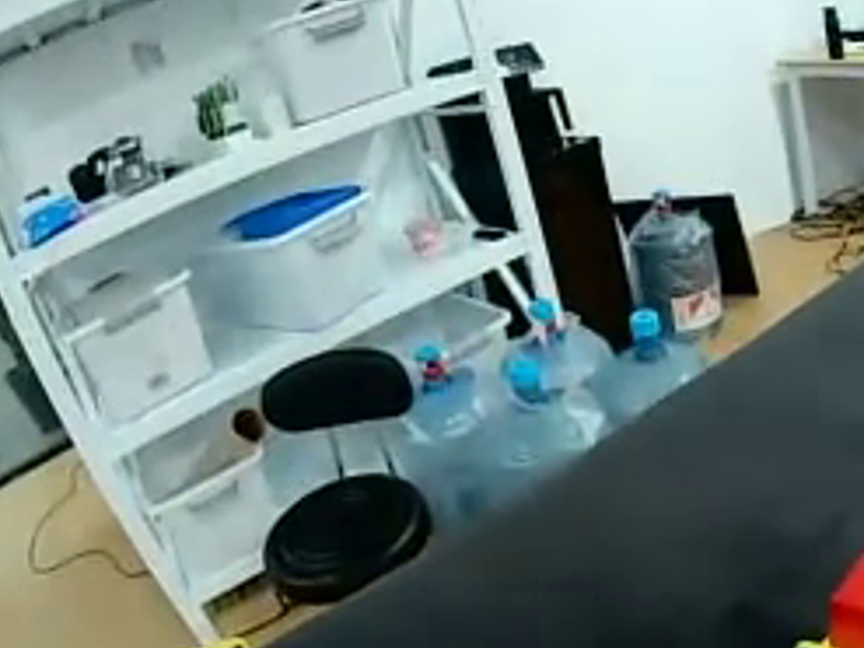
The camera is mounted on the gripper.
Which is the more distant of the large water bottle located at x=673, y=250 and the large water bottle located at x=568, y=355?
The large water bottle located at x=673, y=250 is the farther one.
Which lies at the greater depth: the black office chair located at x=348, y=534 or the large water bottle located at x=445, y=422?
I'd go with the large water bottle.
